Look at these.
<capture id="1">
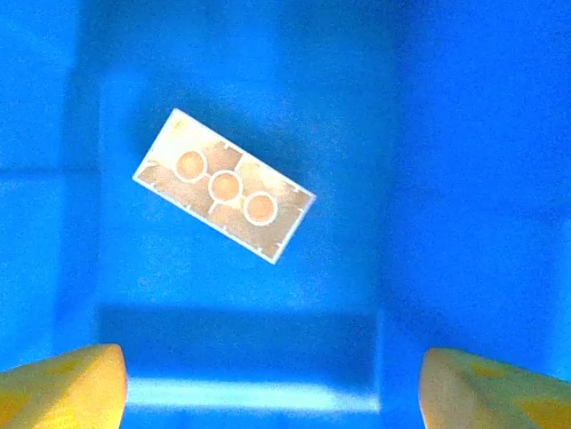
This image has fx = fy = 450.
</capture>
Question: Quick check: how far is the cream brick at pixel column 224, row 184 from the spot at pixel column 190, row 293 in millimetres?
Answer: approximately 56 mm

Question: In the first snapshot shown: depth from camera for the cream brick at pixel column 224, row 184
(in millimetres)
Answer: approximately 172 mm

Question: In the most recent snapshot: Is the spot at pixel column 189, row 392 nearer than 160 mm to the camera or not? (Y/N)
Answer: N

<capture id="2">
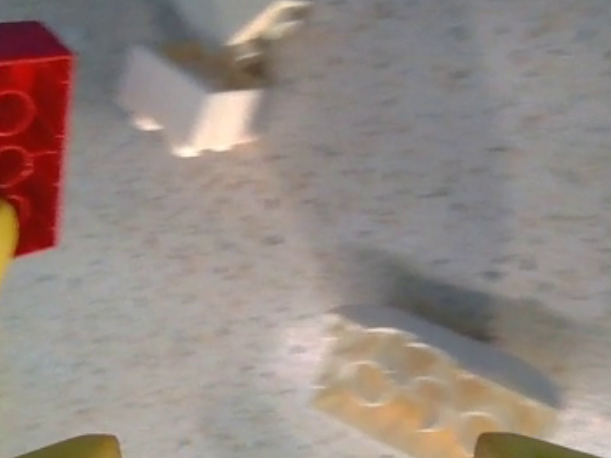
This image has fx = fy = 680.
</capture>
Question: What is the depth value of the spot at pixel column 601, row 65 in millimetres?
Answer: approximately 163 mm

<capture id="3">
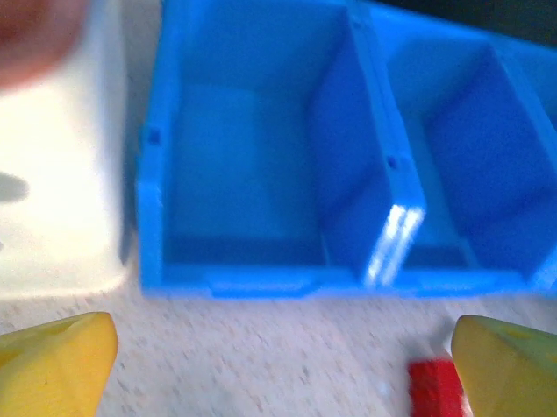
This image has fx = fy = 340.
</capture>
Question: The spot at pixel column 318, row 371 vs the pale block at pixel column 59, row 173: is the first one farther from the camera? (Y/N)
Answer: Y

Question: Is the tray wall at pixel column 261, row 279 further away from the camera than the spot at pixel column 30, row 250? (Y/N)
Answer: Y

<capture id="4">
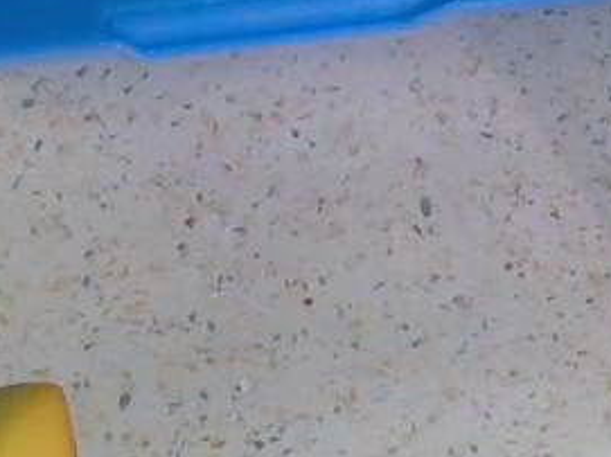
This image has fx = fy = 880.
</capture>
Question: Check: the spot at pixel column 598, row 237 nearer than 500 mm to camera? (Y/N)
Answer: Y

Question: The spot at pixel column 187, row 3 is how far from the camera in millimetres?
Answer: approximately 178 mm

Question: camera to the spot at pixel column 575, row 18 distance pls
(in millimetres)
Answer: approximately 244 mm

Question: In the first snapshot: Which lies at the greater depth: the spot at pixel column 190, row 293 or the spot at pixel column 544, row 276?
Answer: the spot at pixel column 190, row 293

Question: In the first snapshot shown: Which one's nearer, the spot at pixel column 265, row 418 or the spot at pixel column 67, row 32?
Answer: the spot at pixel column 67, row 32

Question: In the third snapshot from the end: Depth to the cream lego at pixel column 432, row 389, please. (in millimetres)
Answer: approximately 181 mm

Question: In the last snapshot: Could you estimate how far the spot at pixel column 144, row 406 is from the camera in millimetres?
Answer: approximately 240 mm

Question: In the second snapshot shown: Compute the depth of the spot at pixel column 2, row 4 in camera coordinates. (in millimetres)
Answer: approximately 262 mm

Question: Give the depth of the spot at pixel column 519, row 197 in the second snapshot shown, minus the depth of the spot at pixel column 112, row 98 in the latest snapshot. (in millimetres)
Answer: -52 mm

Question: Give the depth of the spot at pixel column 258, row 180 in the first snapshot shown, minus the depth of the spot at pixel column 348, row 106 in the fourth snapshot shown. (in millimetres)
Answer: -66 mm

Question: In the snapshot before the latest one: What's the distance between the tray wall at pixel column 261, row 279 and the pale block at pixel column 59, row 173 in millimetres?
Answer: approximately 132 mm

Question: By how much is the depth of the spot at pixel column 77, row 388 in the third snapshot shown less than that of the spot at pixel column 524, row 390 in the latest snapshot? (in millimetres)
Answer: 174 mm

